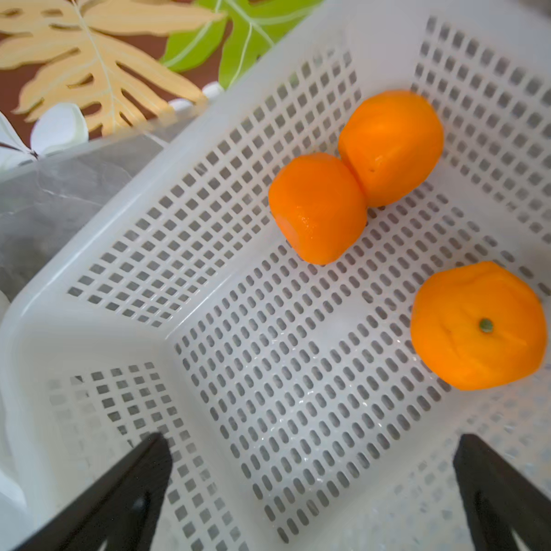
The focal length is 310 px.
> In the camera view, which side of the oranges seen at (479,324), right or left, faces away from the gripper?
right
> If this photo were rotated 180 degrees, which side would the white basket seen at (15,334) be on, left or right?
right
